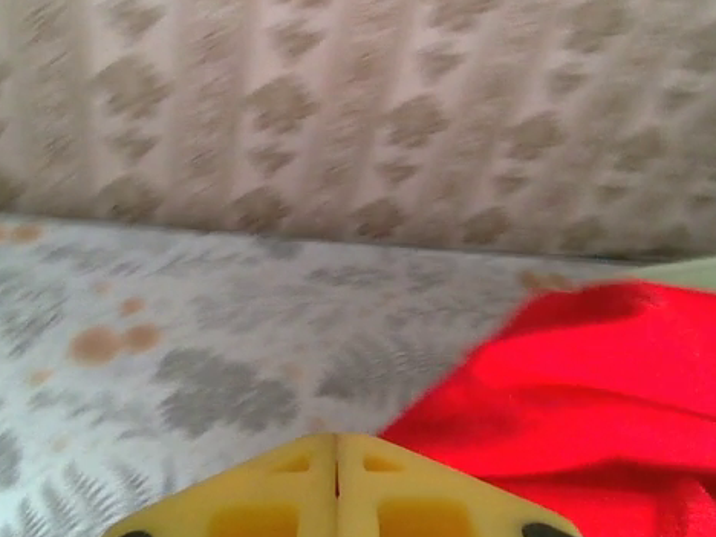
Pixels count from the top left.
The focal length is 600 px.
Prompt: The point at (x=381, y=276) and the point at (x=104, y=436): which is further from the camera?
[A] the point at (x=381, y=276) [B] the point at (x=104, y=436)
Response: A

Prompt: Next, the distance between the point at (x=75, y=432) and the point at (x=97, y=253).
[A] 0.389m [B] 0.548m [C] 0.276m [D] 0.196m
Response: D

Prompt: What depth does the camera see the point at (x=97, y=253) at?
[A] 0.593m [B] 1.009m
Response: A

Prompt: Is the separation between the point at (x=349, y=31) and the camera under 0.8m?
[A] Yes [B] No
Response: A

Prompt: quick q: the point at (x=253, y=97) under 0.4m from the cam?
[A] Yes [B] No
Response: B

